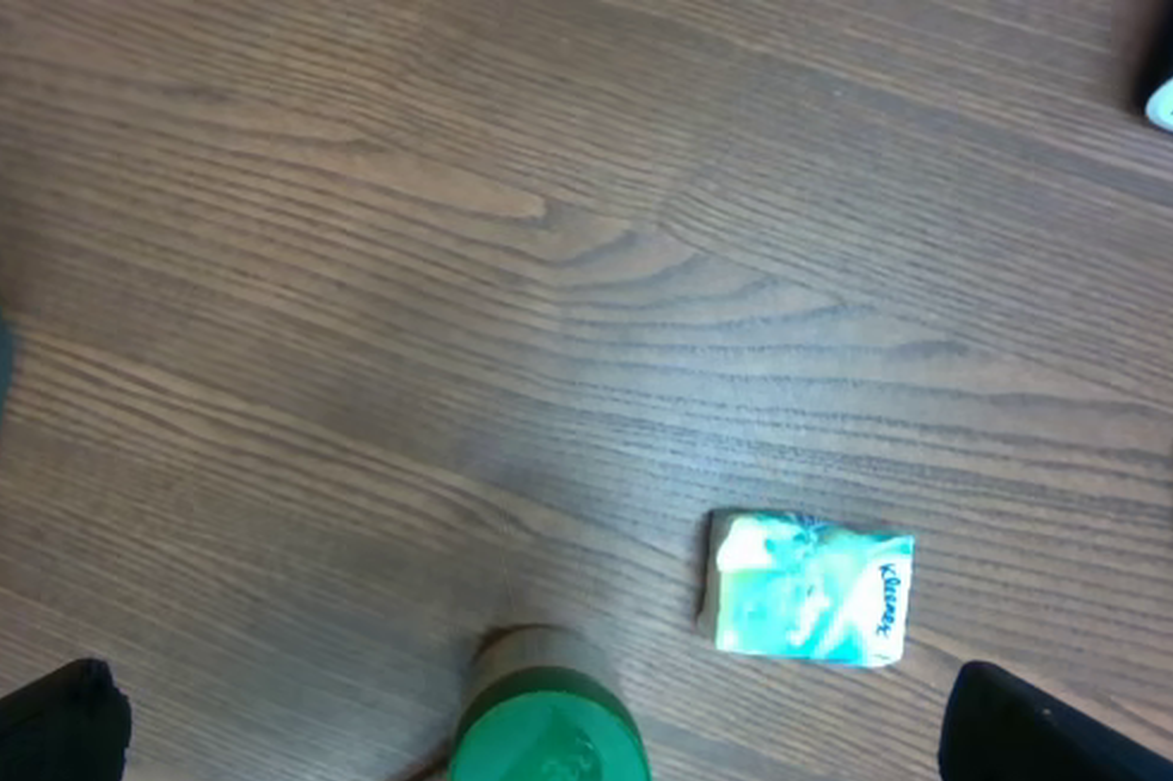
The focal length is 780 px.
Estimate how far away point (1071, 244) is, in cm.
32.0
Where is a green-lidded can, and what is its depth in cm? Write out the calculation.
Location: (550, 779)
Edges: (455, 743), (641, 743)
Apparent span = 641 - 455 = 186 px
Actual span ~ 5.8 cm
Depth = focal length * actual span / apparent span = 780 * 5.8 / 186 = 24.3 cm
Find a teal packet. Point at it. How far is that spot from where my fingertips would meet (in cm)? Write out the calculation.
Where the fingertips would meet: at (493, 706), depth ~ 9.5 cm
Teal packet: at (811, 581), depth ~ 29.4 cm
Forward = object depth - fingertip depth = 29.4 - 9.5 = 19.9 cm
Right of the fingertips ~ 11.8 cm
Down from the fingertips ~ 2.3 cm
Total distance = sqrt(forward**2 + right**2 + down**2) = sqrt(19.9**2 + 11.8**2 + 2.3**2) = 23.2 cm
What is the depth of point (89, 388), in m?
0.331
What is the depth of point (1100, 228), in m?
0.320
